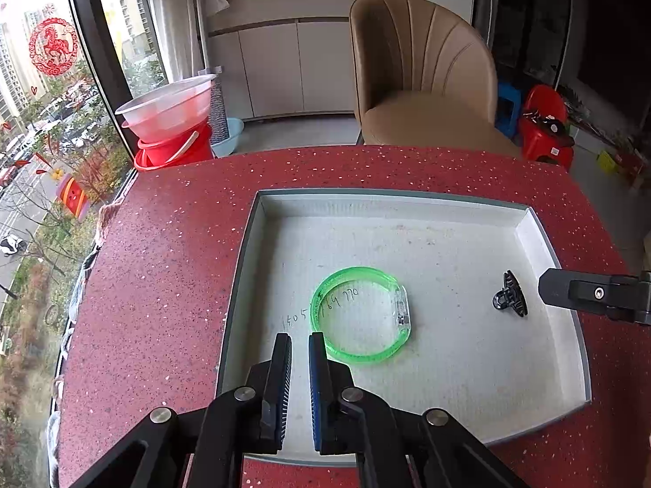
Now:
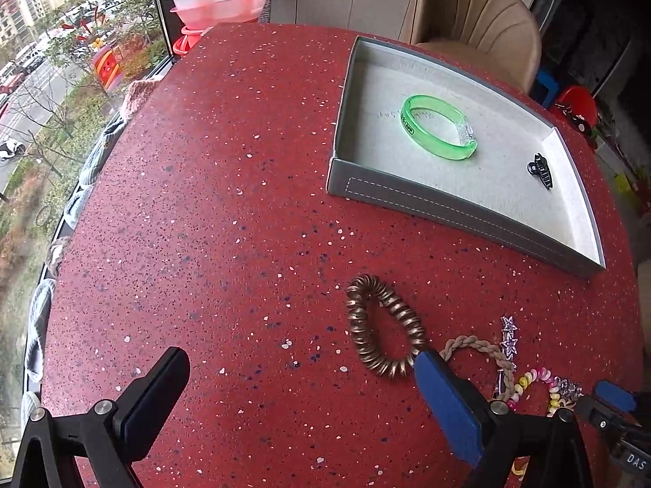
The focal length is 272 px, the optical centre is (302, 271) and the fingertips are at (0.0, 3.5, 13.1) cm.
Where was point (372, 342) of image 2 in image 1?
out of view
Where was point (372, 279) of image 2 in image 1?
out of view
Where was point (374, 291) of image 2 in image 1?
out of view
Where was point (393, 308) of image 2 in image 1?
out of view
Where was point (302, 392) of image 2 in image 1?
out of view
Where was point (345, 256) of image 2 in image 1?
out of view
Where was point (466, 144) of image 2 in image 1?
[396, 336]
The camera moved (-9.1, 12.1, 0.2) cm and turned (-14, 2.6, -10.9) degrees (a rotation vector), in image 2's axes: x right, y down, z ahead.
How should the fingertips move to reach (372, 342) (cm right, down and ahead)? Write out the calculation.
Match in image 1: out of view, so can't triangulate
Depth ≈ 13.6 cm
Right of the camera ≈ 3.7 cm
Down from the camera ≈ 3.7 cm
From the fingertips = (right, down, depth) - fingertips = (3.7, 3.7, 13.6) - (0.0, 3.5, 13.1) = (3.7, 0.2, 0.5) cm
Between the fingers? maybe
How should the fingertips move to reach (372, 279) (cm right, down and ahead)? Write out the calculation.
Match in image 1: out of view, so can't triangulate
Depth ≈ 14.5 cm
Right of the camera = (x - centre x) * depth / focal length = (372 - 302) * 14.5 / 272 = 3.7 cm
Down from the camera = (y - centre y) * depth / focal length = (279 - 271) * 14.5 / 272 = 0.4 cm
From the fingertips = (right, down, depth) - fingertips = (3.7, 0.4, 14.5) - (0.0, 3.5, 13.1) = (3.7, -3.1, 1.4) cm
Between the fingers? no
